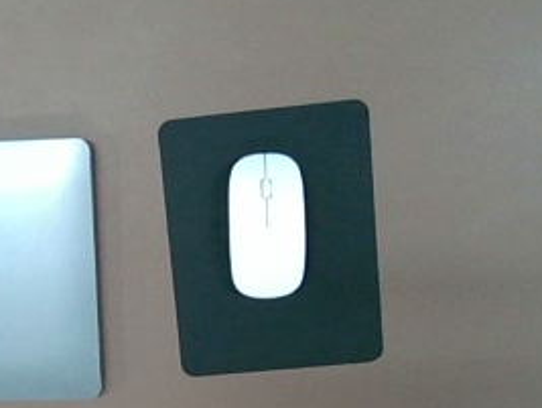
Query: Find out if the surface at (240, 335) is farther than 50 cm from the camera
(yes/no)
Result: Yes.
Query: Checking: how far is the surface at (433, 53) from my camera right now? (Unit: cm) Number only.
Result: 64.7
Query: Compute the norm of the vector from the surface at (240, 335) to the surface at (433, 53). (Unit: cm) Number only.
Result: 26.5
